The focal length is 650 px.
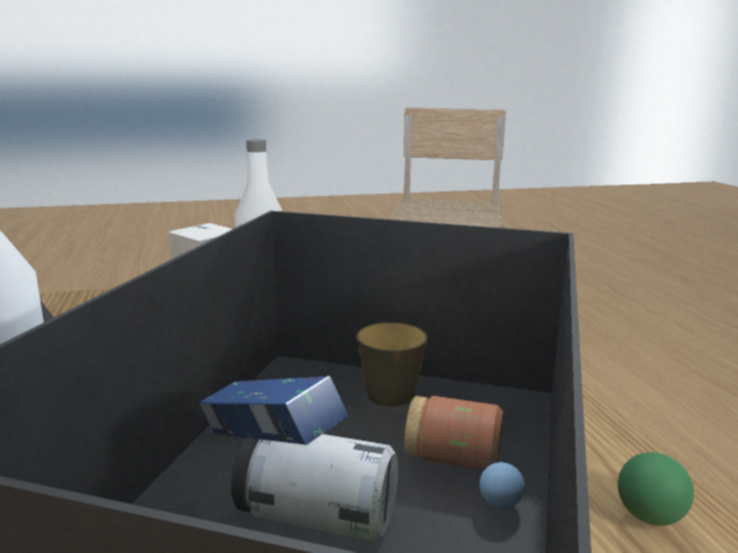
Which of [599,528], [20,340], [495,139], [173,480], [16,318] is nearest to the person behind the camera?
[20,340]

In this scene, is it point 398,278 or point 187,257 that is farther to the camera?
point 398,278

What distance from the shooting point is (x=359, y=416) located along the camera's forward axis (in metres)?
0.794

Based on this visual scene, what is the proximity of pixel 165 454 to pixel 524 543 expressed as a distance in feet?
1.218

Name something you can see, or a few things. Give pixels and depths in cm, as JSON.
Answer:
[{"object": "box", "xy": [276, 409], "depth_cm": 51.4}, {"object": "ball", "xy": [502, 485], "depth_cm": 61.2}, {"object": "jar", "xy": [318, 484], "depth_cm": 55.9}]

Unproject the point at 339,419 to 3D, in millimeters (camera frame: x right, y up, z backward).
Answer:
(-23, -115, -519)

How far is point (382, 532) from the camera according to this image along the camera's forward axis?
574mm

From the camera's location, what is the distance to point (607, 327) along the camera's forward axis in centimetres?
267.6

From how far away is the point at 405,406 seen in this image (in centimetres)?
81.9

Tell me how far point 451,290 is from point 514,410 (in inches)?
6.73

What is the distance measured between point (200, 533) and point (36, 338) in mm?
280

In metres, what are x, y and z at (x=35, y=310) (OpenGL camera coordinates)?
(-0.294, -0.030, -0.571)

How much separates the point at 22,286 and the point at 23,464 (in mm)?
151

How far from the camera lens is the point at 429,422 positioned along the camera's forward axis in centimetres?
67.3

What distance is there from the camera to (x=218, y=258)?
2.472ft

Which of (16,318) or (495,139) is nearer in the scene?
(16,318)

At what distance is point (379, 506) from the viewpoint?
0.554 meters

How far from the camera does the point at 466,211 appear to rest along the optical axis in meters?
2.631
